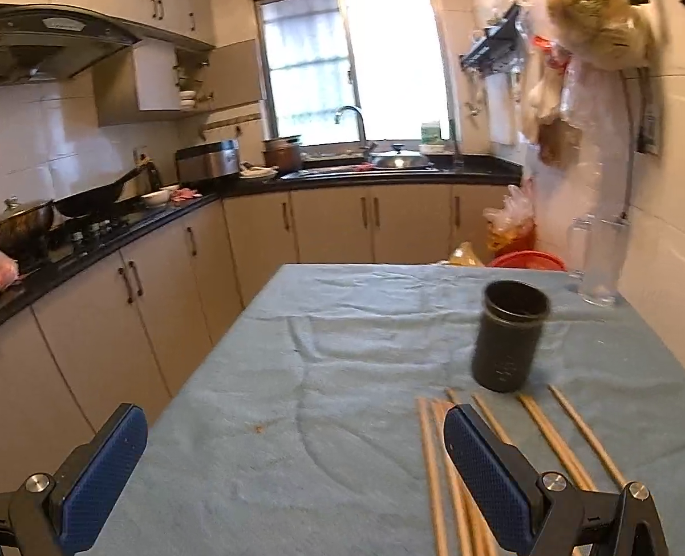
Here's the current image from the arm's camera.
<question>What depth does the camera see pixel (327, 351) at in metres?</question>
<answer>Pixel (327, 351) sits 0.44 metres from the camera.</answer>
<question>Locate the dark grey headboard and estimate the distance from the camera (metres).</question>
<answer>I don't see any dark grey headboard in this image.</answer>
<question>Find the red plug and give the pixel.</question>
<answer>I'd need a view that shows the red plug, and this one doesn't.</answer>
